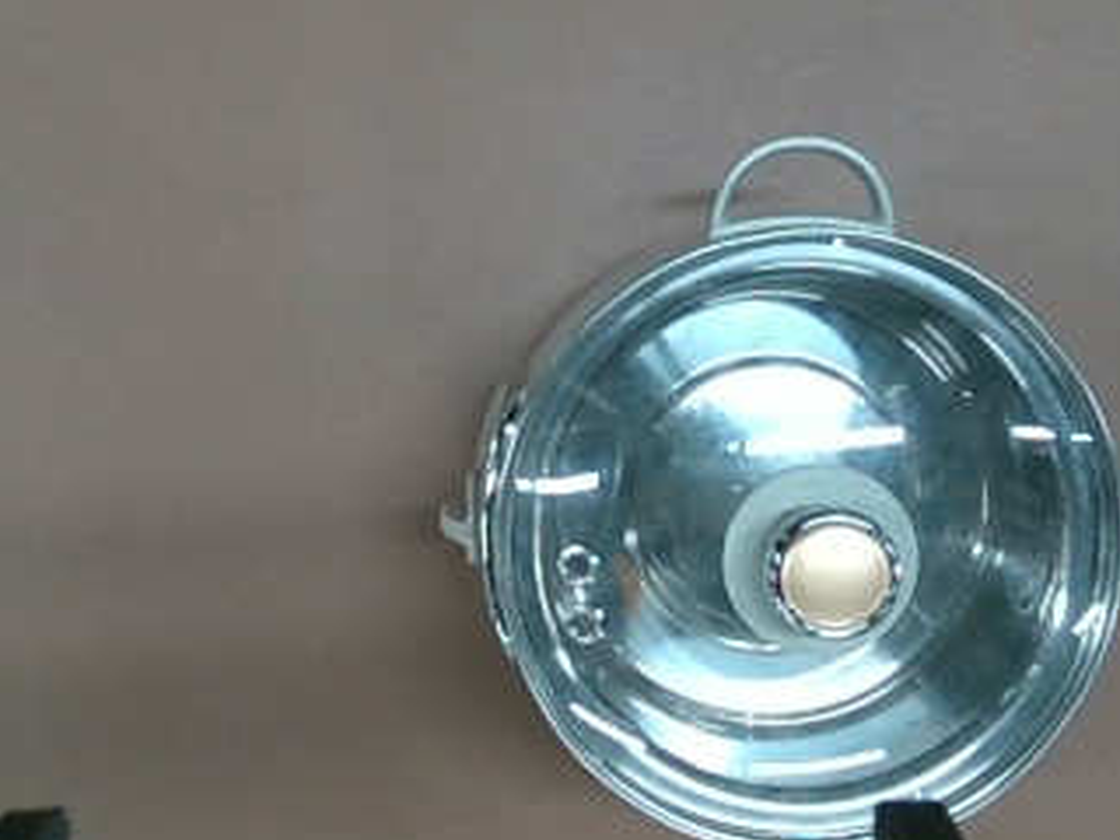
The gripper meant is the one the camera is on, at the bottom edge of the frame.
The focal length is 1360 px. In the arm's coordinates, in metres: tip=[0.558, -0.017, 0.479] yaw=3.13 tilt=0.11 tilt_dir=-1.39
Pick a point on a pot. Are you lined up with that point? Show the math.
Pot: pixel (785, 519)
Where the gripper would land: (548, 476)
Error right in the picture ≈ 0.083 m
Error up in the picture ≈ -0.009 m
Picture right, in the arm's axes = (cos(yaw), sin(yaw)) = (cos(3.13), sin(3.13)) = (-1.000, 0.012)
Picture up, in the arm's axes = (-sin(yaw), cos(yaw)) = (-0.012, -1.000)
Move = error right * picture right + error up * picture up = 0.083 * (-1.000, 0.012) + (-0.009) * (-0.012, -1.000) = (-0.083, 0.010) m
New position = tip + move = (0.558, -0.017) + (-0.083, 0.010) = (0.475, -0.007) m
Length of the move = sqrt((-0.083)^2 + 0.010^2) = 0.084 m
Lined up (within 0.02 m)? 0.084 >= 0.02, so no
